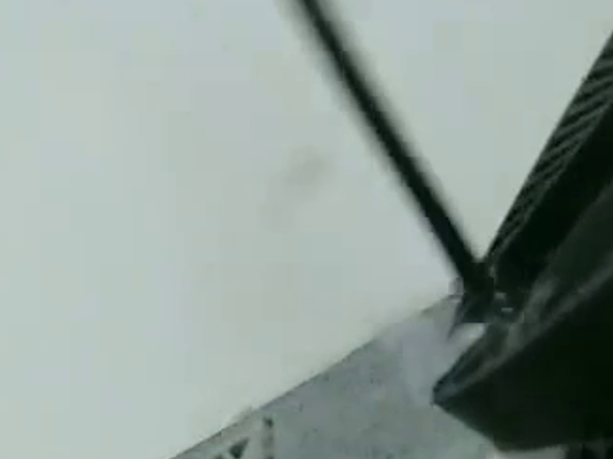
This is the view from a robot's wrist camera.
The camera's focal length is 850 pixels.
Tell me which of point (42, 108) and point (248, 339) sits nearer to the lens. Answer in a sentence.
Answer: Comparing point (42, 108) with point (248, 339), the nearer to the camera is point (42, 108).
Tell me if point (246, 280) is nearer to the camera than 100 cm.
Answer: Yes
For point (436, 84) and point (86, 146), which is farther from the camera? Answer in a sentence.
Answer: Of point (436, 84) and point (86, 146), the one farther from the camera is point (436, 84).
From the camera, how far is point (301, 306)? Give it in centimeters. Roughly is fine. Answer in a sentence.
Answer: The camera depth at point (301, 306) is 54 cm.
Taking depth into account, what's the distance between point (436, 84) and point (301, 306)? Give it in centimeters. Roughly is fine. Answer in a sentence.
Answer: The actual distance between point (436, 84) and point (301, 306) is close to 17 cm.
Is point (332, 170) in excess of 20 cm from the lens?
Answer: Yes
how far away is point (42, 108) from point (332, 170)
Give it in centimeters. Roughly is fine. Answer in a sentence.
Answer: Point (42, 108) lies at a distance from point (332, 170) of about 17 cm.
